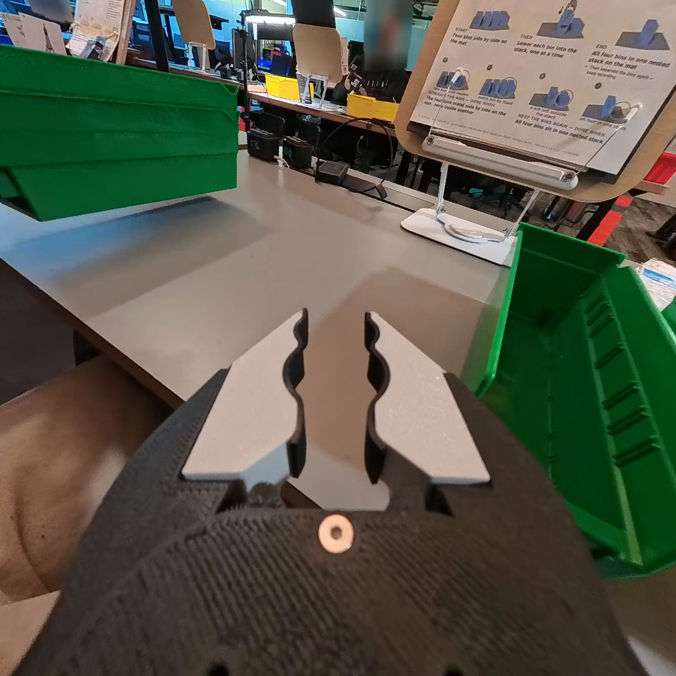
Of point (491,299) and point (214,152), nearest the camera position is point (491,299).
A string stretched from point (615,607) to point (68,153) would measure 0.544 metres.
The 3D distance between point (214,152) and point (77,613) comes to 0.486 metres.
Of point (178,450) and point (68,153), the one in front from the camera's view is point (178,450).
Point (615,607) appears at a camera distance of 0.159 metres.
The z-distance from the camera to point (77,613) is 0.044 metres.
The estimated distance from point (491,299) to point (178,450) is 0.307 metres.
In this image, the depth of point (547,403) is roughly 0.263 metres.
